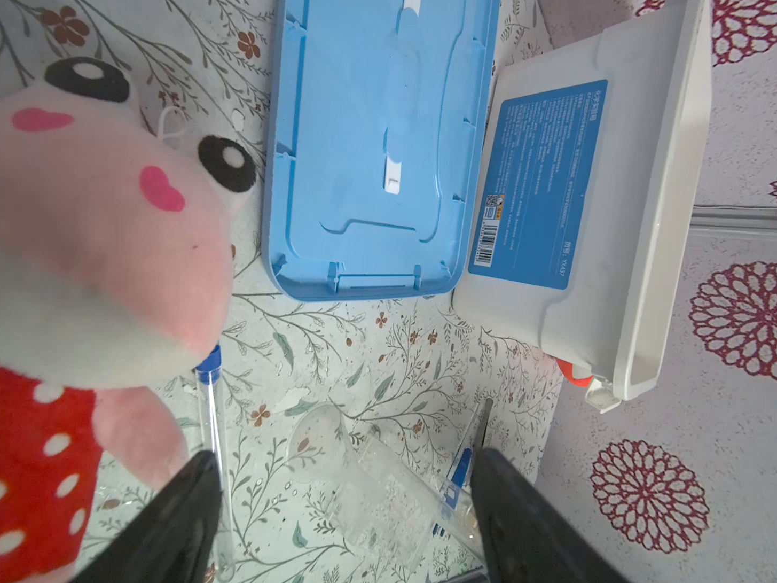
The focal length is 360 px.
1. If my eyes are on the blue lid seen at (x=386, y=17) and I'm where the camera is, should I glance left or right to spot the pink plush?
Left
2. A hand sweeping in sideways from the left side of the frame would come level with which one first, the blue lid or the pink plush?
The pink plush
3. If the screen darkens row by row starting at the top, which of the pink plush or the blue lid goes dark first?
The blue lid
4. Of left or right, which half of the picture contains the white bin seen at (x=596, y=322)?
Right
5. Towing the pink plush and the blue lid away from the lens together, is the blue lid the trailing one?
No
